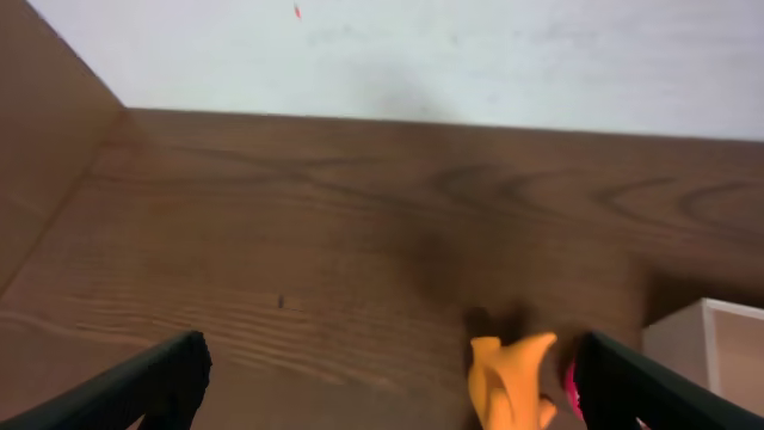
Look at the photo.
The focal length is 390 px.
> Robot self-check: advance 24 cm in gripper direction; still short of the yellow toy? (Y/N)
N
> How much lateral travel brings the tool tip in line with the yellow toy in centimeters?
10.5 cm right
